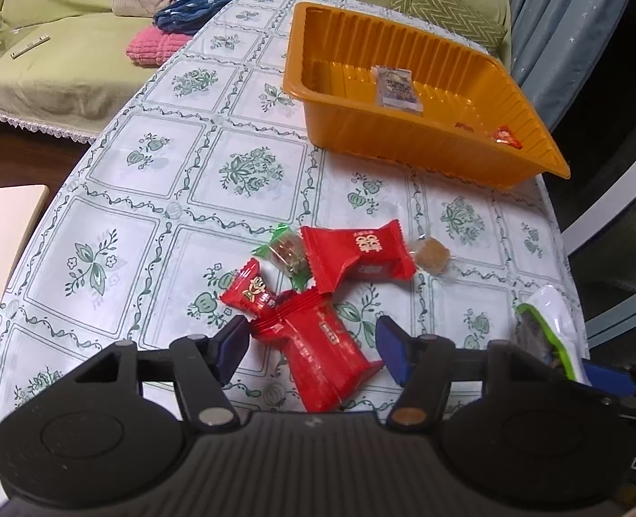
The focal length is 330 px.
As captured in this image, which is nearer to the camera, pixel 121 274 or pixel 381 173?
pixel 121 274

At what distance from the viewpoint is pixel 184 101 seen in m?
0.262

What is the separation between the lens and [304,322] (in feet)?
0.542

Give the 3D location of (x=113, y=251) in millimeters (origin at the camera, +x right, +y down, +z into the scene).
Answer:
(-133, -3, 185)

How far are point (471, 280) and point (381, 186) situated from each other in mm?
102

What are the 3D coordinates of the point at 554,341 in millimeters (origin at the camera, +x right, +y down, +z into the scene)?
(132, 48, 146)

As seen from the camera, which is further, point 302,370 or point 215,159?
point 215,159

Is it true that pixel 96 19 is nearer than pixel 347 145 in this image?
No

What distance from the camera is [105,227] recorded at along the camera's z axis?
7.50 inches

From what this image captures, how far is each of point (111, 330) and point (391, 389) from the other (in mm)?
168

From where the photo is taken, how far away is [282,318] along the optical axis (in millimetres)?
169

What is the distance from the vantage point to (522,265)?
251 millimetres

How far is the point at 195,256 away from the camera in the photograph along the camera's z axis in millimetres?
197

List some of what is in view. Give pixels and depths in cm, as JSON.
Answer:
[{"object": "green-wrapped candy", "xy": [285, 250], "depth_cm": 19.6}, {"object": "red snack packet", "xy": [318, 351], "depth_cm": 15.7}, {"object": "small red cartoon packet", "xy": [251, 294], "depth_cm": 17.7}, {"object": "brown candy", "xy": [433, 254], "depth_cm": 22.3}]

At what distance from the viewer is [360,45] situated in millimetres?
325

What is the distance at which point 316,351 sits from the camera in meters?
0.157

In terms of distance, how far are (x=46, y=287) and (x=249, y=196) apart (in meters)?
0.155

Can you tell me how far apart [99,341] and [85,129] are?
1262 millimetres
